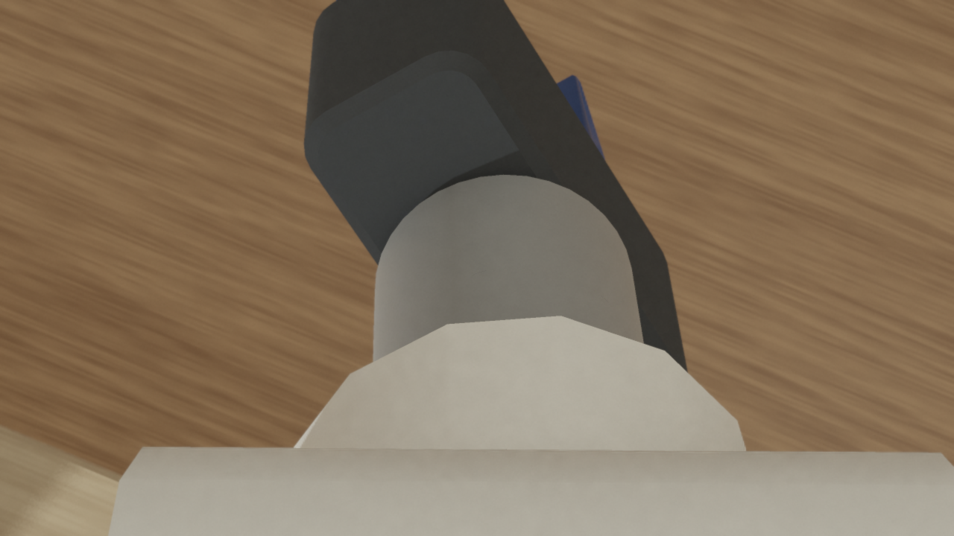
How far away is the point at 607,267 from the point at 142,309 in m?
1.12

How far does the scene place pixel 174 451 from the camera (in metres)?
0.34

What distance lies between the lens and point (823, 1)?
1560 millimetres

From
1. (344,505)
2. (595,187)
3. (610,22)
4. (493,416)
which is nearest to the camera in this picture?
(344,505)

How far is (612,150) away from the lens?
155.0 cm

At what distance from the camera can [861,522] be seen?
0.31 meters

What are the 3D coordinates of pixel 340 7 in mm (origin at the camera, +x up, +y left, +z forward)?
(50, 26, 493)

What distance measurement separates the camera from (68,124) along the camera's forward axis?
155.2cm

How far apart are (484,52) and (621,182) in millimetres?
1096

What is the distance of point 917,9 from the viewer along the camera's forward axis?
5.116 ft

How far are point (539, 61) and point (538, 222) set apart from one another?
70mm

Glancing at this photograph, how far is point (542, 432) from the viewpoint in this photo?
0.35 m

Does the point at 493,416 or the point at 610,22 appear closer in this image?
the point at 493,416

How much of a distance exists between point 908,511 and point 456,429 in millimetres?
69

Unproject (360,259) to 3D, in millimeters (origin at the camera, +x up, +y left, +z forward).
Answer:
(5, 70, 1543)

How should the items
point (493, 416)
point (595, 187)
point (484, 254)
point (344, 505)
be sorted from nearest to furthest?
point (344, 505) < point (493, 416) < point (484, 254) < point (595, 187)

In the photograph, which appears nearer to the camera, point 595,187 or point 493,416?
point 493,416

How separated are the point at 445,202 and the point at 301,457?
0.12 meters

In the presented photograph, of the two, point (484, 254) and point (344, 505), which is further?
point (484, 254)

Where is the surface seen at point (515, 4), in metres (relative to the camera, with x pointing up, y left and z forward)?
(0.161, -0.023, 1.560)

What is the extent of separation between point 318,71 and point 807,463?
16.9cm

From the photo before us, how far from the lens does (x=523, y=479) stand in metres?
0.32

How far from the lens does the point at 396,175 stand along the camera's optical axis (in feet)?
1.50
